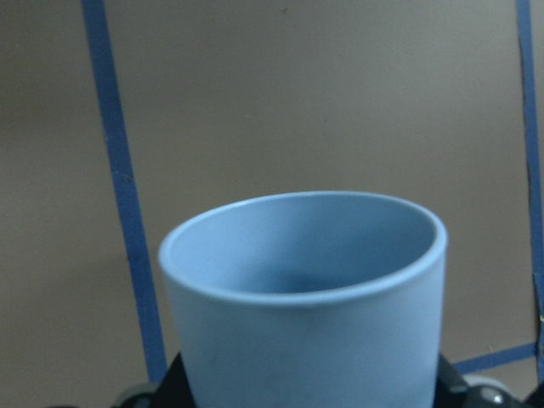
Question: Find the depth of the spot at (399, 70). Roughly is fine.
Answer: The depth of the spot at (399, 70) is 23 cm.

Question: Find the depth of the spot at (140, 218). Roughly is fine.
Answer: The depth of the spot at (140, 218) is 20 cm.

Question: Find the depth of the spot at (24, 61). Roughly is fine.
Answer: The depth of the spot at (24, 61) is 18 cm.

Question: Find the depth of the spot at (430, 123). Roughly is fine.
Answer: The depth of the spot at (430, 123) is 23 cm.

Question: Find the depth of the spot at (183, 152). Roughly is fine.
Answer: The depth of the spot at (183, 152) is 20 cm.

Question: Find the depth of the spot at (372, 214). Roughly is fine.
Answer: The depth of the spot at (372, 214) is 13 cm.

